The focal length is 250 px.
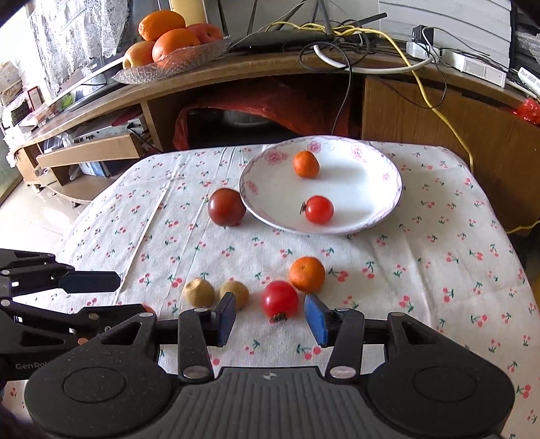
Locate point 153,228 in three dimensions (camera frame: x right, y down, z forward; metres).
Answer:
(-0.148, -0.012, 0.293)

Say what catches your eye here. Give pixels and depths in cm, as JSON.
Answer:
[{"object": "white flowered plate", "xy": [381, 216], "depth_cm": 21.4}, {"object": "dark red tomato", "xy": [226, 207], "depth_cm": 25.7}, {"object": "small red tomato", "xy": [319, 210], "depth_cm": 24.0}, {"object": "small mandarin", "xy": [305, 163], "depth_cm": 29.4}]

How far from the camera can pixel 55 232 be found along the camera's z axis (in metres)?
0.908

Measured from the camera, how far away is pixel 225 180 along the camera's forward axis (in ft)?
1.105

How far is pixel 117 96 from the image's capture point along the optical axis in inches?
14.59

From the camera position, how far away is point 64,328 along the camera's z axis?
3.87 inches

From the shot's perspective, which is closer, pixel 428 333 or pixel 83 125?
pixel 428 333

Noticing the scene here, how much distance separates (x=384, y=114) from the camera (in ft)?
1.060

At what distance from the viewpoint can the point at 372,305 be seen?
193mm

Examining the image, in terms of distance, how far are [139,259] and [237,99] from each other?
35.2cm

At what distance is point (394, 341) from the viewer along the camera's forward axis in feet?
0.224

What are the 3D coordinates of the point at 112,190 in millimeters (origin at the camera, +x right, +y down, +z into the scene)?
(-274, -81, 367)

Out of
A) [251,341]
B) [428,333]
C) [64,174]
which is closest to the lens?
[428,333]

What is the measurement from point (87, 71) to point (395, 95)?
0.926m

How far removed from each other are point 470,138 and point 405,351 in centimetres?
40.2

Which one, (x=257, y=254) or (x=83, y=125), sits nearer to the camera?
(x=257, y=254)

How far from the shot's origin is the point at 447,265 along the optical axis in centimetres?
20.0

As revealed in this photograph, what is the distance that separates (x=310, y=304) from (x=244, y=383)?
0.241 feet
